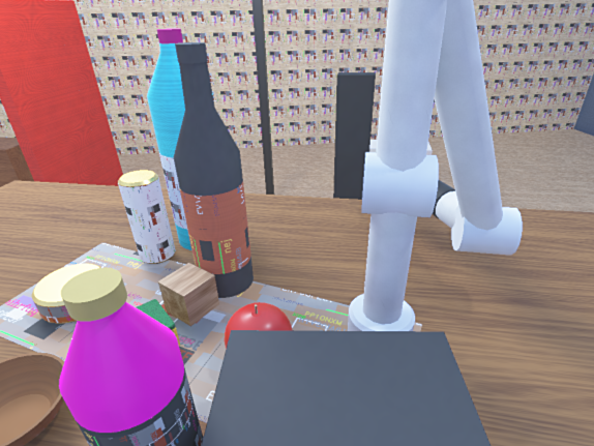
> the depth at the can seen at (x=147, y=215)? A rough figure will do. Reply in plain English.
The depth is 52 centimeters.
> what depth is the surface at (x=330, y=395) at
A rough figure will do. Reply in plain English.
26 centimeters, roughly.
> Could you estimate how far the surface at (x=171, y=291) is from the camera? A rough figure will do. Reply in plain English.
Roughly 44 centimeters.
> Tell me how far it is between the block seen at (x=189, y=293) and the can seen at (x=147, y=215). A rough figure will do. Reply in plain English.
The distance is about 15 centimeters.
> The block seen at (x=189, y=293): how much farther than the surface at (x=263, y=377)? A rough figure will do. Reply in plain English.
Something like 15 centimeters.
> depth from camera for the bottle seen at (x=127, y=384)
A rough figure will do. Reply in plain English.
20 centimeters, roughly.
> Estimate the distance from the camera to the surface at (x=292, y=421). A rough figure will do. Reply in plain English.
I'd say 24 centimeters.
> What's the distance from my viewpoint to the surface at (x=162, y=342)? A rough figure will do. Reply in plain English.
About 23 centimeters.
